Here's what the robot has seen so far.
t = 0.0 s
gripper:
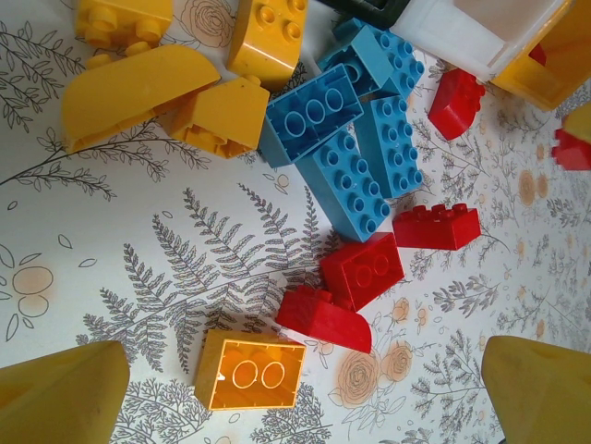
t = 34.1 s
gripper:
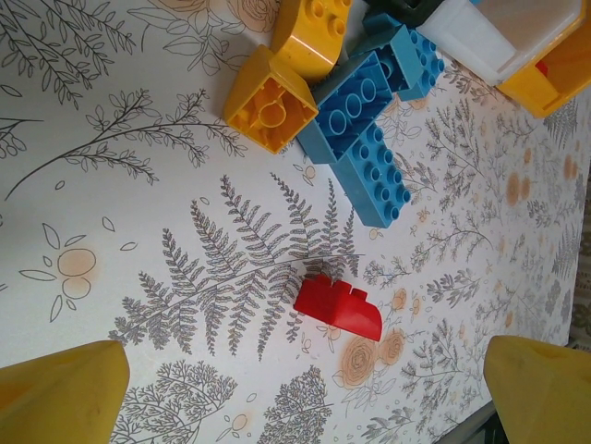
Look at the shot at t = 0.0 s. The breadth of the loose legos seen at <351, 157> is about 4 cm.
